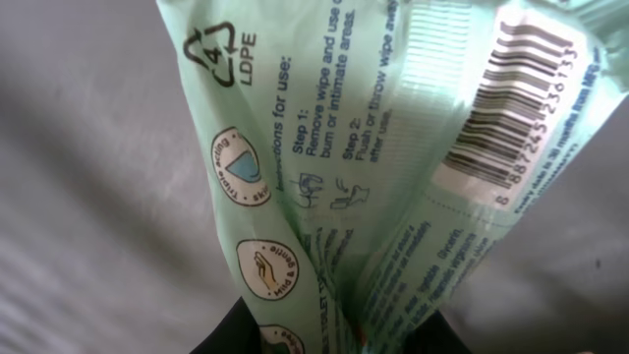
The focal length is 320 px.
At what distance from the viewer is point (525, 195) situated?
0.06m

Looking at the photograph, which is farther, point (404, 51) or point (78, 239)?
point (78, 239)

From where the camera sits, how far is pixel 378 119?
6.6 centimetres

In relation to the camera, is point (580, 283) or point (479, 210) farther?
point (580, 283)

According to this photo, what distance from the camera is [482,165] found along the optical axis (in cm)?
6.1

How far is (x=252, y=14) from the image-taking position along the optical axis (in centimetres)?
6.5

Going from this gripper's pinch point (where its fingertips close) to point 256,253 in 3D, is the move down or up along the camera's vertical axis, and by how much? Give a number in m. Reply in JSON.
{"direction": "up", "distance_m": 0.018}

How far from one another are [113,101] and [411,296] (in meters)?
0.09

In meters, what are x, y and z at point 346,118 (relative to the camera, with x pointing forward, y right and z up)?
(0.067, 0.006, 0.012)

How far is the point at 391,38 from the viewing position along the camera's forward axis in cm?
6.3

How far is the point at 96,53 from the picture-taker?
3.01 inches

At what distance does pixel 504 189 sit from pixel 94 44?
9.6cm

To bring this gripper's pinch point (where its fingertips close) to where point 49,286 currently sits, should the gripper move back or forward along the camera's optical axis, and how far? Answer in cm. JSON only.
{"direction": "forward", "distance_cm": 2.2}

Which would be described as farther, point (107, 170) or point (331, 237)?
point (107, 170)

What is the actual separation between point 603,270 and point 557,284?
14 mm

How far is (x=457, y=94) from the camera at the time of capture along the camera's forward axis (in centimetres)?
6.4

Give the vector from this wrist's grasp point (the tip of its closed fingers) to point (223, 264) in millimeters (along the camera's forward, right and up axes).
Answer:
(15, -31, 4)

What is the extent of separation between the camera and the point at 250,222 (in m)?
0.07

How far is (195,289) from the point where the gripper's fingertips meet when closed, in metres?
0.05

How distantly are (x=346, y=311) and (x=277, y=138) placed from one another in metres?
0.04

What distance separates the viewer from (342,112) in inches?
2.62

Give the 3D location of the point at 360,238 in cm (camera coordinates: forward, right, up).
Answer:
(7.3, 1.0, -1.4)

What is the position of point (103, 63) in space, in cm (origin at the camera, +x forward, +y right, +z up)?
(7.8, -5.2, 2.8)

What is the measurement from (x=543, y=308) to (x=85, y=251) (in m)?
0.16

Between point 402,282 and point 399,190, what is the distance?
1.9 cm
